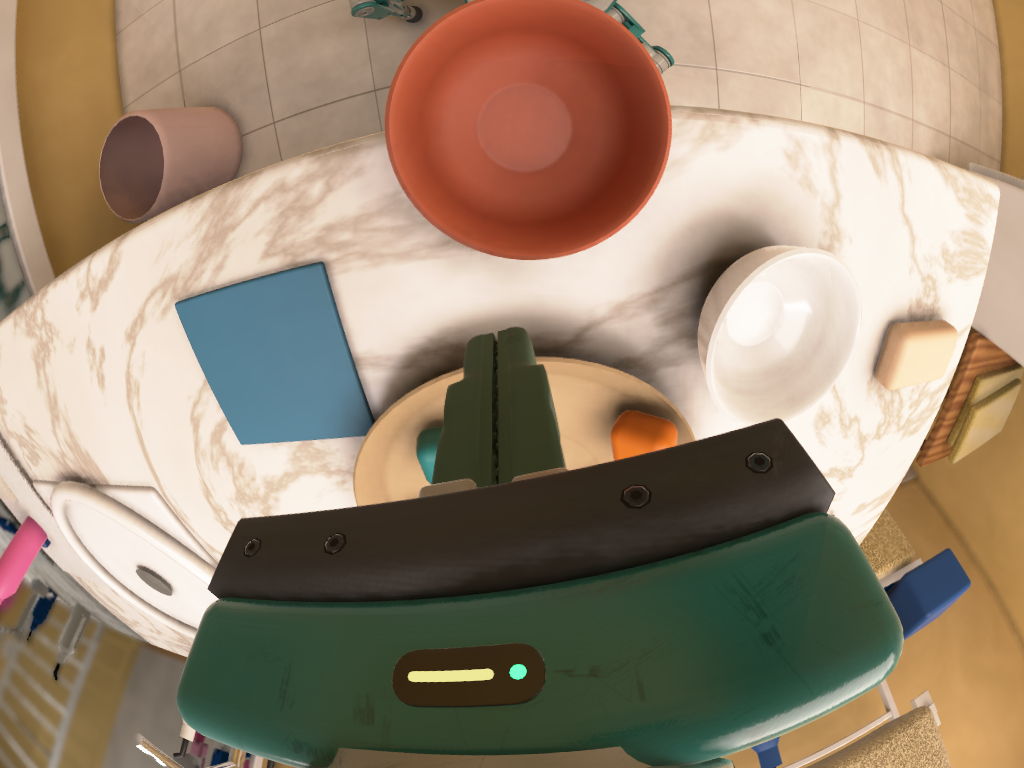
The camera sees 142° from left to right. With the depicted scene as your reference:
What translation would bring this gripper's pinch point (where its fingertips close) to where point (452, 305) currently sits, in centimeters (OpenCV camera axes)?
(-2.6, -2.9, 5.2)

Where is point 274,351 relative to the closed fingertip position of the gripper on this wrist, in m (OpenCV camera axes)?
(-0.131, -0.007, 0.056)

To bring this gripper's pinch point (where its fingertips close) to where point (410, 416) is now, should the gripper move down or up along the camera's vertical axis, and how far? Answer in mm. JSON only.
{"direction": "down", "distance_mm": 29}

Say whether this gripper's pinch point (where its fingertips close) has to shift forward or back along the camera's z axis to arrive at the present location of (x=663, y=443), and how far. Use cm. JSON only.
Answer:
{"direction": "forward", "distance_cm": 4.4}

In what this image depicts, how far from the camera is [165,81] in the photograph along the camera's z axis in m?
0.687

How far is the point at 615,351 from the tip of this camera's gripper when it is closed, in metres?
0.092

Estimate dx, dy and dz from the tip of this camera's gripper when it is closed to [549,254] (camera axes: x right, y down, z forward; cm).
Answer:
(1.7, -3.6, -0.8)

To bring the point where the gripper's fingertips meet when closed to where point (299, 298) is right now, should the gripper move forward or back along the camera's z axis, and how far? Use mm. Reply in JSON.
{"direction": "forward", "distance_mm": 40}

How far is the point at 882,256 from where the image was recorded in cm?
18.6

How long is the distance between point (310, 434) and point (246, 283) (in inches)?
4.06

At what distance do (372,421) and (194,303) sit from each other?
0.132 meters

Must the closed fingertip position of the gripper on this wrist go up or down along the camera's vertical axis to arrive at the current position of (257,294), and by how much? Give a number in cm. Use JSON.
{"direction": "up", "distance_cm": 3.7}

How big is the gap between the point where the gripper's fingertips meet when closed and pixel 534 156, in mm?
88

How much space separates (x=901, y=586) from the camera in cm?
59.4

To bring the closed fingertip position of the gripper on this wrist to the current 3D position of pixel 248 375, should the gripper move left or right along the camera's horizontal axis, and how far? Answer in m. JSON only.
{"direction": "left", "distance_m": 0.156}

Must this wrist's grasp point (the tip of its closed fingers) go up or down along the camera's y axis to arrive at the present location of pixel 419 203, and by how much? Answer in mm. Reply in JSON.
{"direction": "up", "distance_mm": 52}

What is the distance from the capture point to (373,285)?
19.6 centimetres

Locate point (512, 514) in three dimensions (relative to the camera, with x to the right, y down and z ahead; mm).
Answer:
(0, 20, 61)

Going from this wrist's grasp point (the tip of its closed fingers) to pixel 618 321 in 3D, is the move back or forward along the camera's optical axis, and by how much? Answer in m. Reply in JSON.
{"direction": "forward", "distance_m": 0.060}

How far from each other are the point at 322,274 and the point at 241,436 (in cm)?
14.0
